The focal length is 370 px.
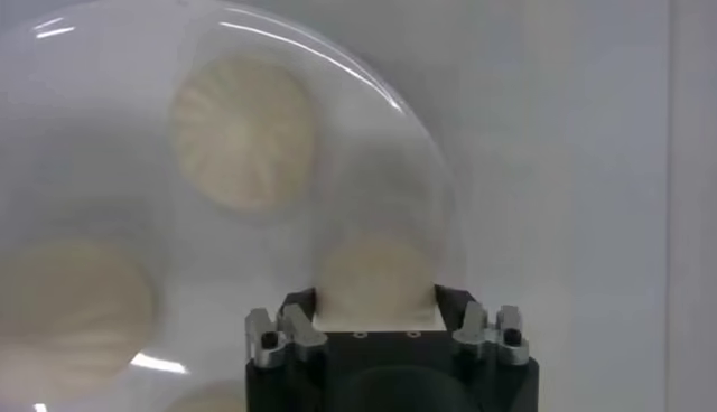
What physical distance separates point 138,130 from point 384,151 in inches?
5.53

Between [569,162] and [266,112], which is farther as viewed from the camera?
[569,162]

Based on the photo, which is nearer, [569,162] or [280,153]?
[280,153]

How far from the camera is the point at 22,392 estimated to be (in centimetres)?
18.9

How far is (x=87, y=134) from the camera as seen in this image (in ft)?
0.636

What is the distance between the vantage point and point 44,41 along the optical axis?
0.587 feet

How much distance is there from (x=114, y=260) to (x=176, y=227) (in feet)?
0.115

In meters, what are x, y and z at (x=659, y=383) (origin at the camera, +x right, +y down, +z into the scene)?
(0.257, 0.147, 0.315)

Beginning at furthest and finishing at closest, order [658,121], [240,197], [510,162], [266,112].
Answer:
[658,121] > [510,162] > [240,197] > [266,112]

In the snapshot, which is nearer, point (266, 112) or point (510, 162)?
point (266, 112)

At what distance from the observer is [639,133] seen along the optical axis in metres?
0.305

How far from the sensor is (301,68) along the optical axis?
21.2cm

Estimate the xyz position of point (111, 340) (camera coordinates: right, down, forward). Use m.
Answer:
(-0.136, 0.070, 0.198)

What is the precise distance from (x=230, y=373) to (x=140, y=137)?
0.495 ft

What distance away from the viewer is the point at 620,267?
301 millimetres

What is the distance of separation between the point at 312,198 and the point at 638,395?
1.047 feet

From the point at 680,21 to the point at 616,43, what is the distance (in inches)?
2.82

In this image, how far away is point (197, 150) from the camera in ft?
0.732

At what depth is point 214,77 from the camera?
20.3cm

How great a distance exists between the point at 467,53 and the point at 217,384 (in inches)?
10.84

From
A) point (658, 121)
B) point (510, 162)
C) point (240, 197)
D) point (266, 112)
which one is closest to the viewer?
point (266, 112)

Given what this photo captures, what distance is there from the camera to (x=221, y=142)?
221 millimetres

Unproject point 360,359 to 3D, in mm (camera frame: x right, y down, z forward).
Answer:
(0, 58, 146)
